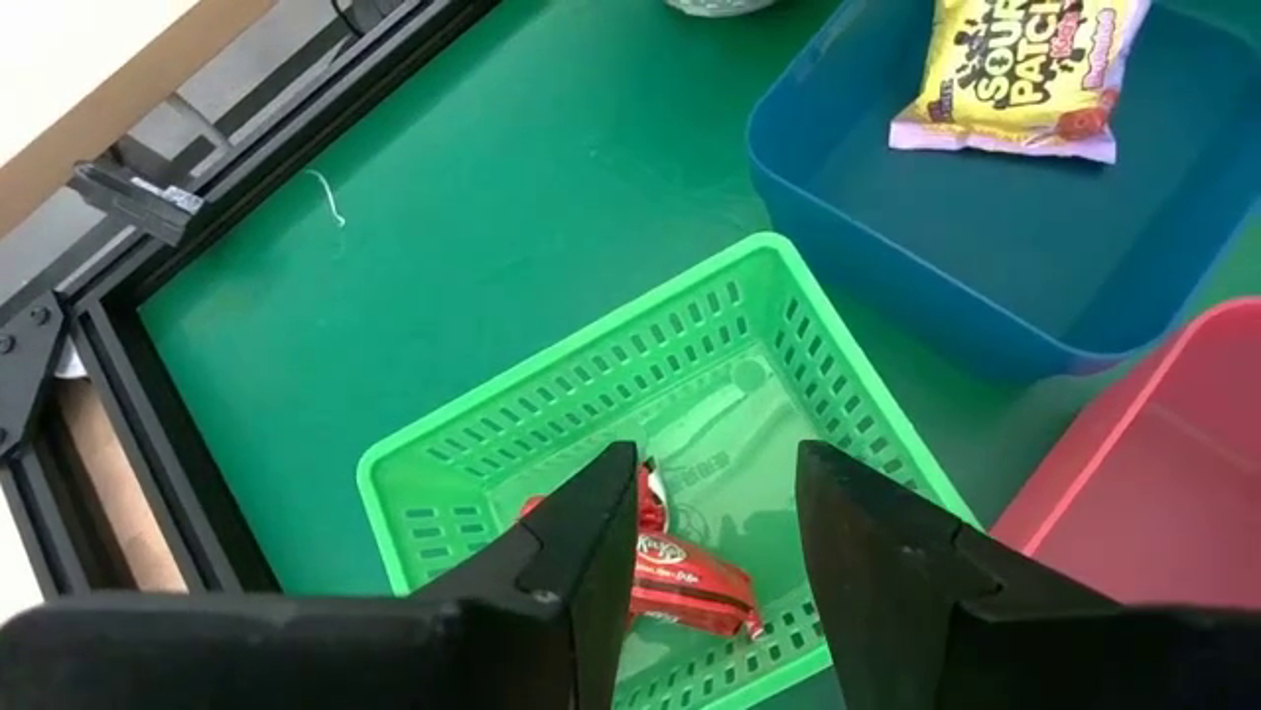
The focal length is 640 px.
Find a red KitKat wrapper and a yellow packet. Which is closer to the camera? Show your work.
Red KitKat wrapper: at (694, 590), depth: about 19.2 cm
Yellow packet: at (1027, 56), depth: about 22.2 cm
Comparison: 19.2 < 22.2
Closer: red KitKat wrapper
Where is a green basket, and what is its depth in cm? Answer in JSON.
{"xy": [720, 371], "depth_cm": 23.9}
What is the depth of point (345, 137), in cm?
31.5
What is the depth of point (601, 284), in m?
0.264
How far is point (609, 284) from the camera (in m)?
0.264
